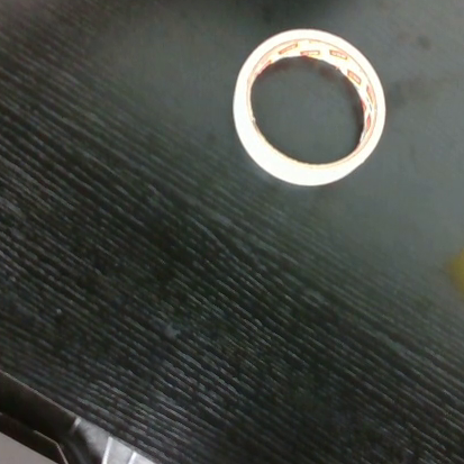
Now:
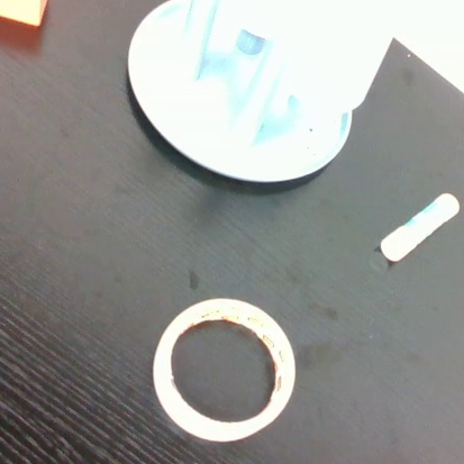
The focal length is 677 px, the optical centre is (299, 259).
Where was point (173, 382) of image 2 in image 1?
[255, 124]
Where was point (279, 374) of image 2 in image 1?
[367, 114]
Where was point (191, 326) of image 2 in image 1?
[269, 64]
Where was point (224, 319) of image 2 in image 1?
[304, 55]
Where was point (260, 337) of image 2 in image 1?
[344, 74]
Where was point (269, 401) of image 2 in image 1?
[358, 143]
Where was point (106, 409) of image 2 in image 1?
[190, 156]
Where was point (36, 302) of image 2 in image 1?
[102, 45]
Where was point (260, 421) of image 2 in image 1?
[349, 164]
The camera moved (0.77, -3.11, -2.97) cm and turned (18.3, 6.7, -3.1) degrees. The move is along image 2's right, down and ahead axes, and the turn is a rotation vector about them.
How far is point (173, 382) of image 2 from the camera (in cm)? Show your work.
Same point in image 1: (255, 124)
Lens distortion: small
Without the rotation = (255, 124) rotated by (-18.3, -6.7, 3.1) degrees = (176, 338)
Parallax in y = 338 - 382 = -44 px
Pixels from centre = 338 - 259 = 79 px
Depth = (focal length * move down - pixels from centre * move ahead) / parallax = (677 * (-3.11) - 79 * (-2.97)) / (-44) = (-2105.47 - (-234.63)) / (-44) = -1870.84 / (-44) = 42.5 cm
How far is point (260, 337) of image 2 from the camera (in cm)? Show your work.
Same point in image 1: (344, 74)
Lens distortion: small
Without the rotation = (344, 74) rotated by (-18.3, -6.7, 3.1) degrees = (268, 295)
Parallax in y = 295 - 337 = -42 px
Pixels from centre = 295 - 259 = 36 px
Depth = (focal length * move down - pixels from centre * move ahead) / parallax = (677 * (-3.11) - 36 * (-2.97)) / (-42) = (-2105.47 - (-106.92)) / (-42) = -1998.55 / (-42) = 47.6 cm
